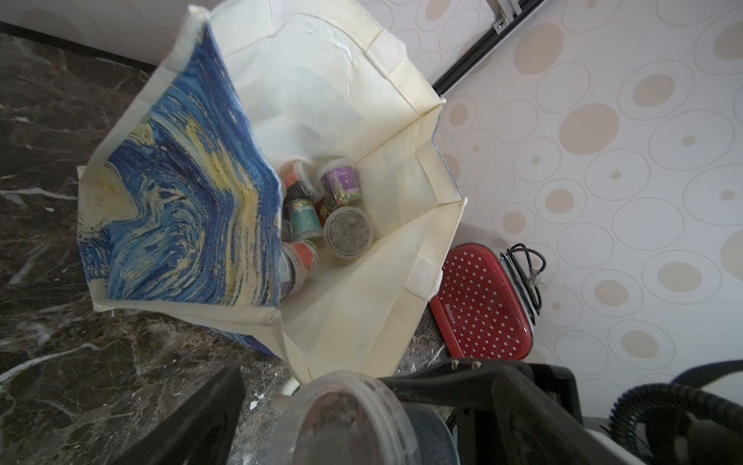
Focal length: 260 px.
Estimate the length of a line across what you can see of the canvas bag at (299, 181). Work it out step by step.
Physical size ~ 30.6 cm
Edge pixels: (121, 118), (452, 236)
Size in the image = sqrt((452 - 121)**2 + (236 - 118)**2) = 351 px
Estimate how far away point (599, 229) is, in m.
0.600
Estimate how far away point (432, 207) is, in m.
0.330
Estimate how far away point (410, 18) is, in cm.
56.2
